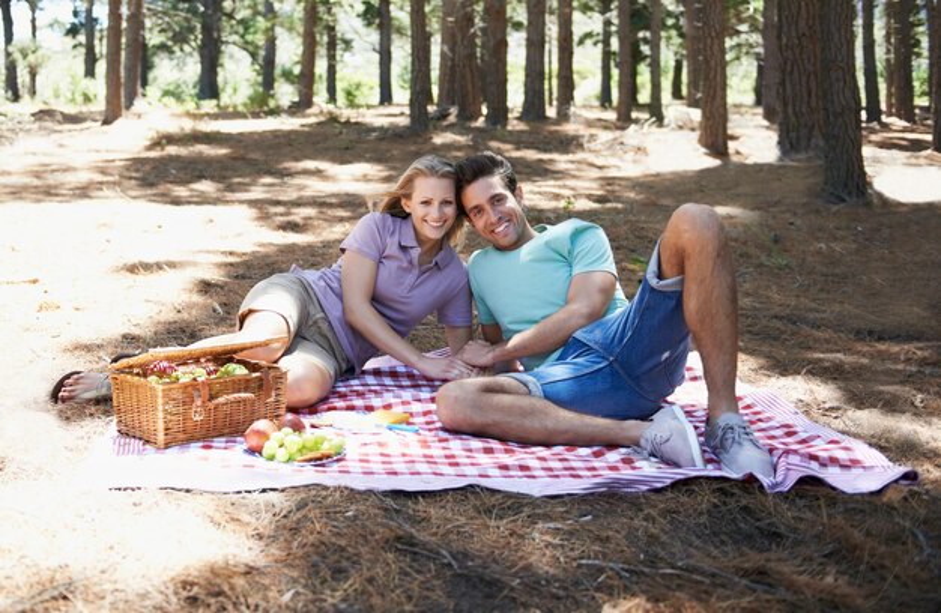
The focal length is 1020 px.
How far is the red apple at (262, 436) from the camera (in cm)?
367.8
